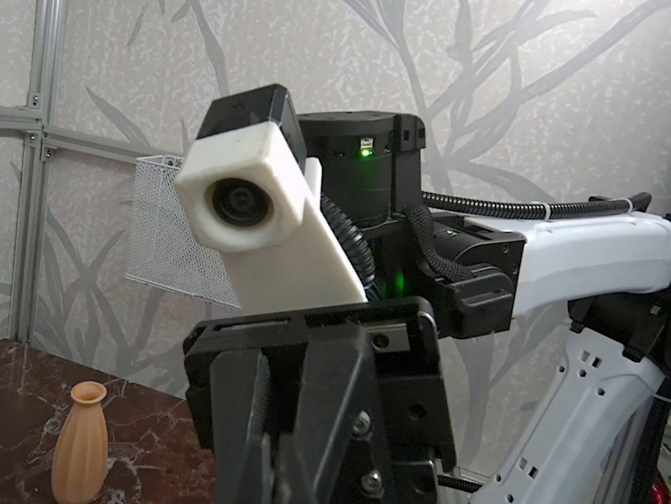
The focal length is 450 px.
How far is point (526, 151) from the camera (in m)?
0.650
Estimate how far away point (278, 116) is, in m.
0.140
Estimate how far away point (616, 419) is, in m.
0.378
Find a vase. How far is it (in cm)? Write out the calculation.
Pixel: (82, 441)
Edges: (57, 444), (107, 445)
Size in pixels = sqrt((107 - 57)^2 + (445 - 444)^2) = 50 px
Actual size ≈ 5.4 cm
Distance = focal length * actual size / size in pixels = 450 * 5.4 / 50 = 48.6 cm
